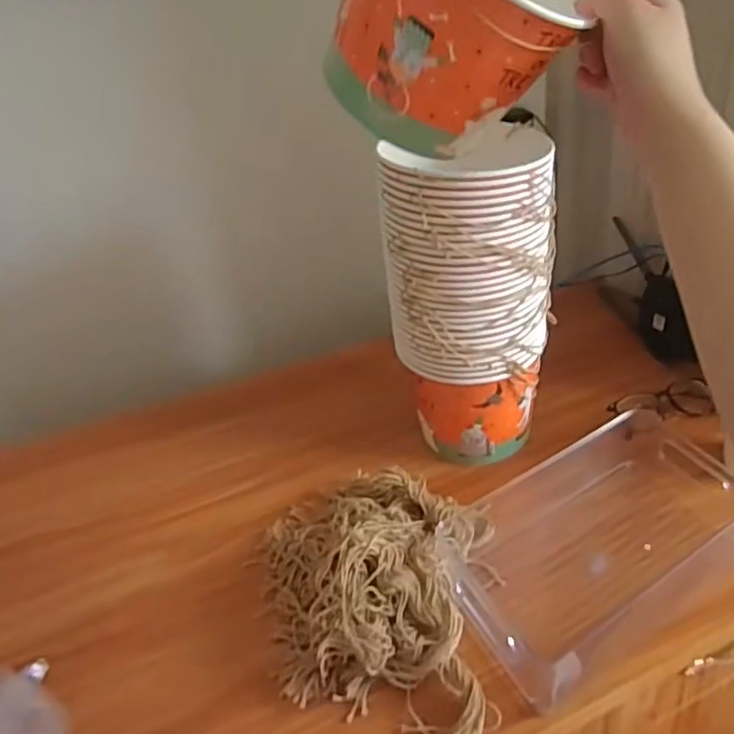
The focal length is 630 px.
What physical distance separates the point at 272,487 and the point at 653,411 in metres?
0.443

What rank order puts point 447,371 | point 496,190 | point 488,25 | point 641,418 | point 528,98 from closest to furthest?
point 488,25, point 496,190, point 447,371, point 641,418, point 528,98

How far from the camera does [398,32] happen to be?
358 mm

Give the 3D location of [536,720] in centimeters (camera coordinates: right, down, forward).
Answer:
(13.3, 26.1, 50.0)

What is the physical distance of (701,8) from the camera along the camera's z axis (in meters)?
0.601

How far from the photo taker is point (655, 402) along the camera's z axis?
2.356 ft

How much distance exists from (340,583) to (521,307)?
0.288m

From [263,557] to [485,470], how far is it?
238 millimetres

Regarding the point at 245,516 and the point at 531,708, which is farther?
the point at 245,516

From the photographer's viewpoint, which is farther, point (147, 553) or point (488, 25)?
point (147, 553)

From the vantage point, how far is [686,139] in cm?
31.5

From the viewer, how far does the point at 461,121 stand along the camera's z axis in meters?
0.404

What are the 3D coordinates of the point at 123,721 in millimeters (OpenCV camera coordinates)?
(-180, 269, 580)

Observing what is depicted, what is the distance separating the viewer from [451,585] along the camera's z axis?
567 millimetres

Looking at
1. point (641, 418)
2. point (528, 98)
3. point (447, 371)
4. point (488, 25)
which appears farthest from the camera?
point (528, 98)

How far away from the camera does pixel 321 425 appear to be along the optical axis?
0.817 metres

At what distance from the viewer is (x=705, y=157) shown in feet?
1.021

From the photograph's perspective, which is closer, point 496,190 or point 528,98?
point 496,190

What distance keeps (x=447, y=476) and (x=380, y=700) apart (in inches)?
8.86

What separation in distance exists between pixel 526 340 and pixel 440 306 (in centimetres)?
10.3

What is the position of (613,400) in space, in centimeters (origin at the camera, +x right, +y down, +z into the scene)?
(30.4, 3.8, 73.8)

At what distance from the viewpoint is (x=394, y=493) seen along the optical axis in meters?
0.669

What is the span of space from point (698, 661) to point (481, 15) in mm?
613
